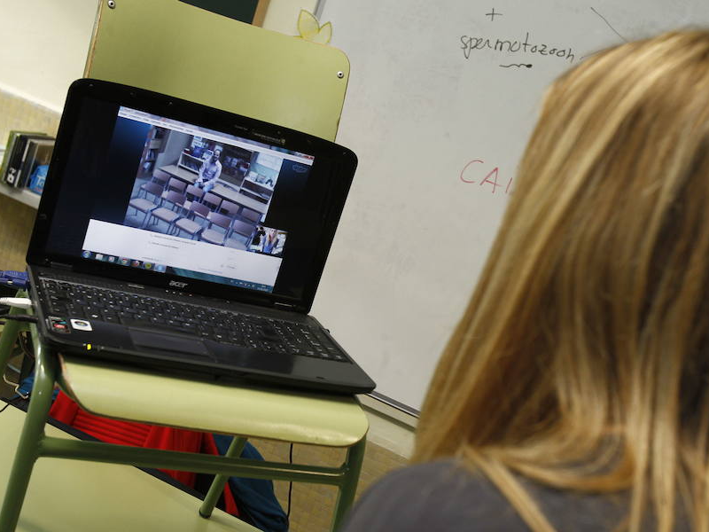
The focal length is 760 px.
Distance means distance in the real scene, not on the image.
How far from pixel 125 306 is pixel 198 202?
7.4 inches

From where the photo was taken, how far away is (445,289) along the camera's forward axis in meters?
1.81

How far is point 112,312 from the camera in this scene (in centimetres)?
89

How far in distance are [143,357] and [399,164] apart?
3.75 ft

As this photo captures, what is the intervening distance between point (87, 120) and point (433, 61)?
1028 mm

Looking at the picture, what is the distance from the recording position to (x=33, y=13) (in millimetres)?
2298

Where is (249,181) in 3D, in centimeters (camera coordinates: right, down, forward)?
(-14, -12, 104)

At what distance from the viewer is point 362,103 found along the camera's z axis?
1876 millimetres

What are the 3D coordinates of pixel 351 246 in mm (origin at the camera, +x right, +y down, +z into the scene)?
(-8, -48, 1917)

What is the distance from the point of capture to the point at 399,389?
1.88 meters

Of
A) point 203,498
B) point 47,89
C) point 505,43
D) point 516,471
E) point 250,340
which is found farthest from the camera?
point 47,89

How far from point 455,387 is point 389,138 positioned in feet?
4.48

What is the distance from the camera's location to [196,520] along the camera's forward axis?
1.17m

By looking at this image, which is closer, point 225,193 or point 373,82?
point 225,193

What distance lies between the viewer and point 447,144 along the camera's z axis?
1788 millimetres

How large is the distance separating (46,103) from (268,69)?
4.51 ft

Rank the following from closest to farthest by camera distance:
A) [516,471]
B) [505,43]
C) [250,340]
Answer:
[516,471] → [250,340] → [505,43]

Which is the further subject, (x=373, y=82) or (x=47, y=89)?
(x=47, y=89)

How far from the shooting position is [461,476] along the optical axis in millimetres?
409

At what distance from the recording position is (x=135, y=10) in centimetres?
110

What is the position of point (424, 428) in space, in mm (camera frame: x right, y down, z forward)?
(53, 122, 573)

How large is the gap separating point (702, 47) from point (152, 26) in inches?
33.1

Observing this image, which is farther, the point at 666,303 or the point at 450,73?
the point at 450,73
